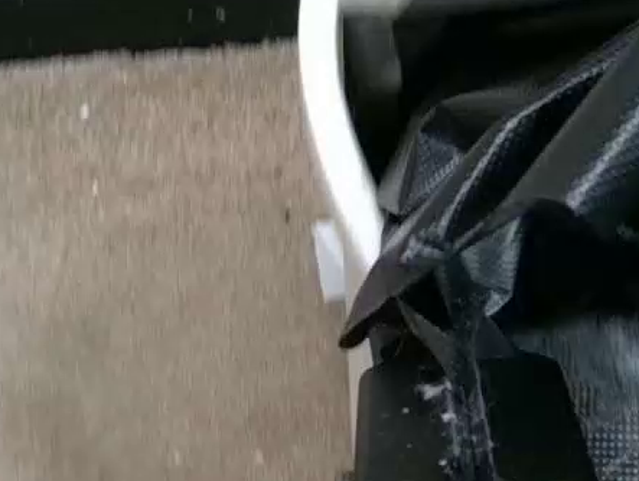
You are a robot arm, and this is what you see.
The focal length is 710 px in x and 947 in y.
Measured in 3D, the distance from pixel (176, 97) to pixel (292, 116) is 8.9 cm.
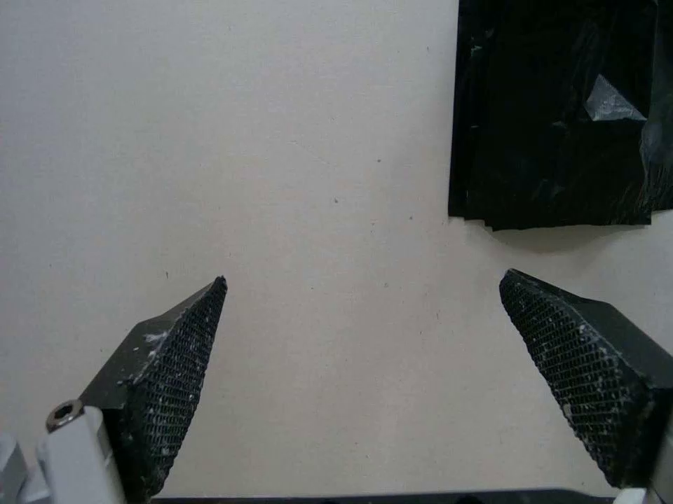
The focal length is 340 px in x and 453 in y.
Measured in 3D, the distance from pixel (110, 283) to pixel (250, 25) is 35.9 cm.
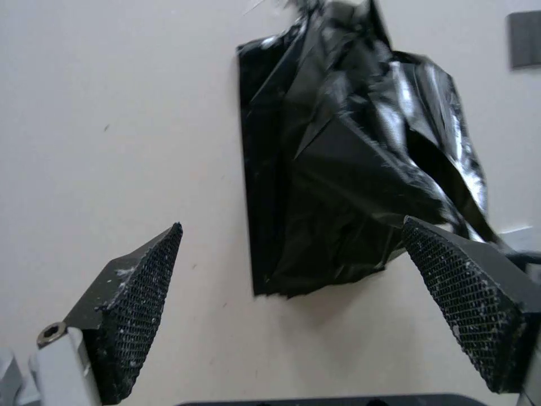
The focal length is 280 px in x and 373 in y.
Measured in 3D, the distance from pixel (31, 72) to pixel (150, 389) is 40.8 cm.
